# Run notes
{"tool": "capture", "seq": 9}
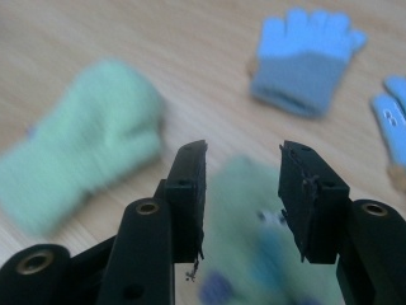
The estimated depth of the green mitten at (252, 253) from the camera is 0.15 m.
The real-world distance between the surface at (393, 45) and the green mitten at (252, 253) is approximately 0.23 m.
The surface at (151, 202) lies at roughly 0.08 m from the camera.
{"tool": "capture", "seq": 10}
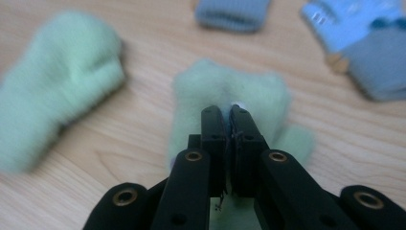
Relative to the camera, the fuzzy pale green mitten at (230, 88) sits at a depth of 0.10 m.
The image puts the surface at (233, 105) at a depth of 0.10 m.
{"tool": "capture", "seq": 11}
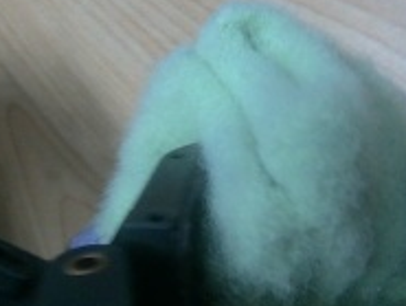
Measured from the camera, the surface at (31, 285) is 0.09 m away.
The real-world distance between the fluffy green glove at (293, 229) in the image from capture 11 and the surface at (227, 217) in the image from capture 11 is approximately 0.01 m.
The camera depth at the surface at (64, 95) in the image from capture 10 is 0.13 m.
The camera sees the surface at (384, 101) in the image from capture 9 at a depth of 0.20 m.
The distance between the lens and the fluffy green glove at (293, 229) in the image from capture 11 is 0.07 m.
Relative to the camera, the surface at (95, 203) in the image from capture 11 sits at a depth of 0.16 m.
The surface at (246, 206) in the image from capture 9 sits 0.17 m from the camera.
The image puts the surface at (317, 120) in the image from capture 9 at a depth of 0.20 m.
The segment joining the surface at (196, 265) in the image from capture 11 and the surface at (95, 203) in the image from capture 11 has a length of 0.08 m.
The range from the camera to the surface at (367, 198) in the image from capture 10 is 0.05 m.
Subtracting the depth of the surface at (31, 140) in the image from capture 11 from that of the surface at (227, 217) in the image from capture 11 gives -0.11 m.
